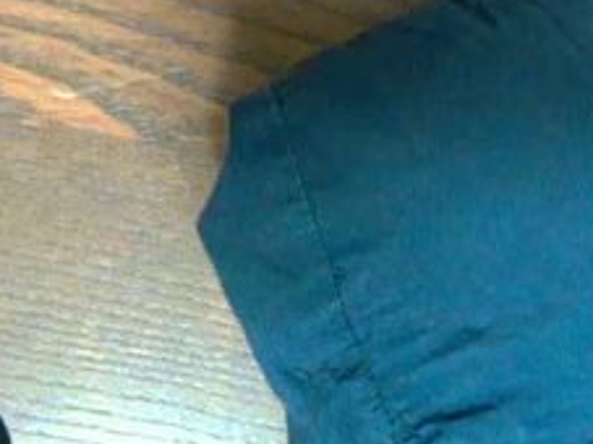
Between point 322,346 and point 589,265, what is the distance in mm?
86

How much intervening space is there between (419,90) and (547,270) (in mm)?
69

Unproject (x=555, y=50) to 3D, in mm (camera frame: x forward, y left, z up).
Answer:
(261, -83, 55)

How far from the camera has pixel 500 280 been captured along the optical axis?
256 millimetres

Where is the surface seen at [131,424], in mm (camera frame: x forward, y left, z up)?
(259, 46, -58)

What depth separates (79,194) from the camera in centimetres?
26.3

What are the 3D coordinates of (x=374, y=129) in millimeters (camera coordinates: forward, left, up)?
(259, -25, 29)

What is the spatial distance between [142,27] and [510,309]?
0.142 metres

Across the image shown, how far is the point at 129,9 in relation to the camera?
0.875ft

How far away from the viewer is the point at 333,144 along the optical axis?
258mm

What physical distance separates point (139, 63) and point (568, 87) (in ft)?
0.439

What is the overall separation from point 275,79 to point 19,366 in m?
0.111

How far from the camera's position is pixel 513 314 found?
0.842 ft

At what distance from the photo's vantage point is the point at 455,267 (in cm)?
25.6

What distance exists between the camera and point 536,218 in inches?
10.09

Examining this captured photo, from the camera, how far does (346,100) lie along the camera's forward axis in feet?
0.853

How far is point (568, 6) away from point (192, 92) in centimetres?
12.3

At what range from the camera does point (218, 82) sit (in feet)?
0.871
